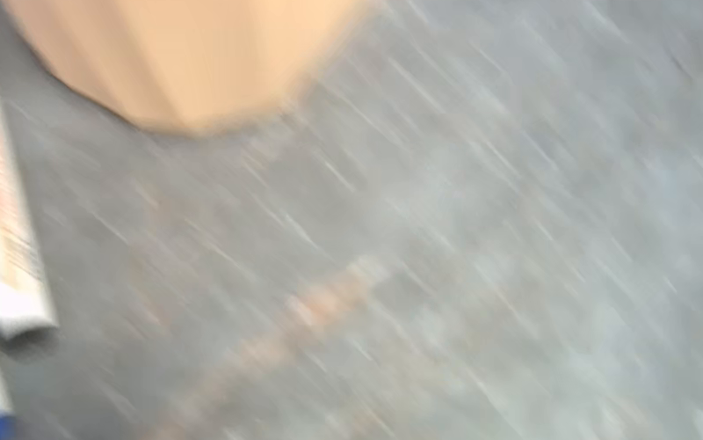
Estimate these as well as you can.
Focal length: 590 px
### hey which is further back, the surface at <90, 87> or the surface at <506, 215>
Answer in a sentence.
Out of the surface at <90, 87> and the surface at <506, 215>, the one further from the camera is the surface at <506, 215>.

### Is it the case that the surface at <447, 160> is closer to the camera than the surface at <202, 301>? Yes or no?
No

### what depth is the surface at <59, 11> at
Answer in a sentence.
From the lens, the surface at <59, 11> is about 0.129 m away.

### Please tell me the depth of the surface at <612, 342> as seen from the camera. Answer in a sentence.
In camera coordinates, the surface at <612, 342> has a depth of 0.205 m.

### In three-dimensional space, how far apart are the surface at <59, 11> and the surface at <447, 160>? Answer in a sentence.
The direct distance between the surface at <59, 11> and the surface at <447, 160> works out to 0.129 m.

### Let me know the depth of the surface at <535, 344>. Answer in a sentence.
The camera is separated from the surface at <535, 344> by 0.196 m.

